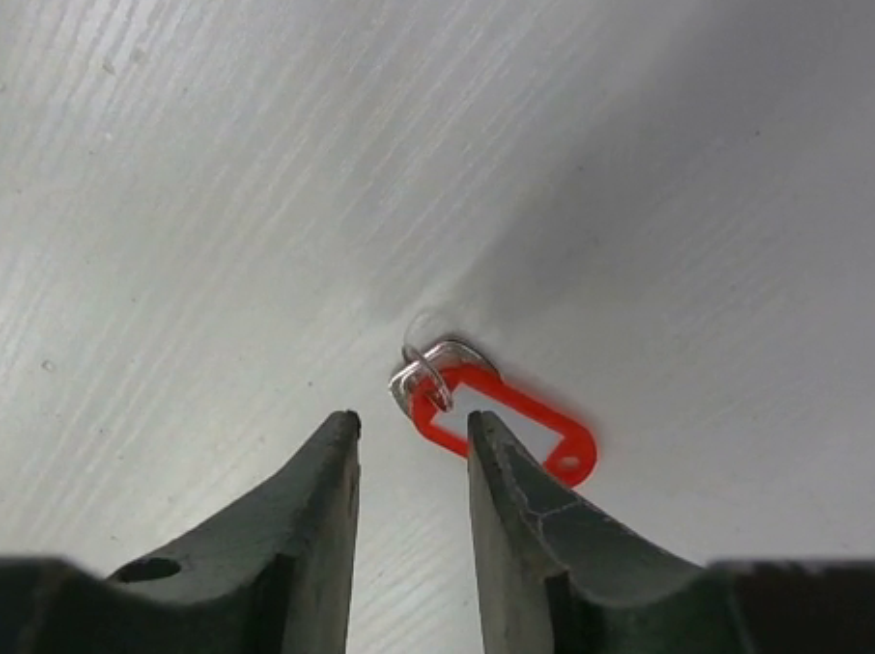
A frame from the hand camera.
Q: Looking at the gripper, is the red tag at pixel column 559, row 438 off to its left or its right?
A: From what I can see, right.
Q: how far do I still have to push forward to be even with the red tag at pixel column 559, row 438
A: The red tag at pixel column 559, row 438: 1.4 centimeters.
